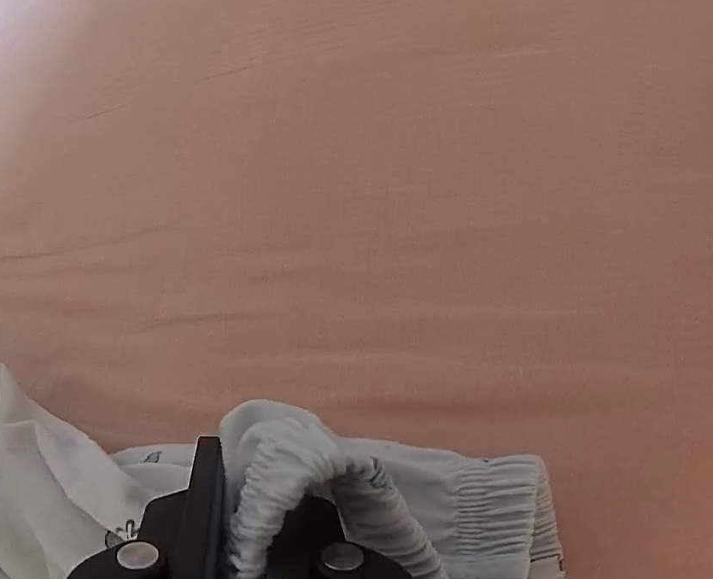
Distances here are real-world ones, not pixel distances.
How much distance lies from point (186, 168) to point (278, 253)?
8.1 centimetres

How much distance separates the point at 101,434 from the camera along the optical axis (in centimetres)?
20.2

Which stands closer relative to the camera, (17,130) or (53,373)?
(53,373)

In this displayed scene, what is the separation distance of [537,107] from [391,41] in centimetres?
8.6

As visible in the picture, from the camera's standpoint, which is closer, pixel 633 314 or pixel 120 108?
pixel 633 314

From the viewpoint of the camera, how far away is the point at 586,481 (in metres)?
0.142

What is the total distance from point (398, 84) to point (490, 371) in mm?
140

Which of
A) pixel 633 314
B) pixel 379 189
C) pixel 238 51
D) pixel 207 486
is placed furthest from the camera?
pixel 238 51

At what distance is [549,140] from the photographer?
19.8 centimetres

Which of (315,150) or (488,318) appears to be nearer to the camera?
(488,318)

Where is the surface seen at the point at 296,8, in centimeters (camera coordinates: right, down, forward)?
(-2.9, -17.0, 28.7)

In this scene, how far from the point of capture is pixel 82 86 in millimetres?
331

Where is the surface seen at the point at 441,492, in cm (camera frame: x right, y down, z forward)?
(2.4, 5.3, 13.2)

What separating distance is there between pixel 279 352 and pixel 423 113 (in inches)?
4.72

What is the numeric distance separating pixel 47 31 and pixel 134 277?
1.225 feet

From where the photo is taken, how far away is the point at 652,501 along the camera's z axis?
0.432 feet

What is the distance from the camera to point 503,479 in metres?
0.130

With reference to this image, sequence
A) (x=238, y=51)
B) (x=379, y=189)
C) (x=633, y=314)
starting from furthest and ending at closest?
(x=238, y=51), (x=379, y=189), (x=633, y=314)

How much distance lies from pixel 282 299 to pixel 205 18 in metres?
0.229

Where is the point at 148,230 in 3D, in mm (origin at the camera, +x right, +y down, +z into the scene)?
(-101, -30, 243)

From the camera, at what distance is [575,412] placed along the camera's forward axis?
15.3cm

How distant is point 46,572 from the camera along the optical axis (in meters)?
0.138

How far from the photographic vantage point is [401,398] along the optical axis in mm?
174
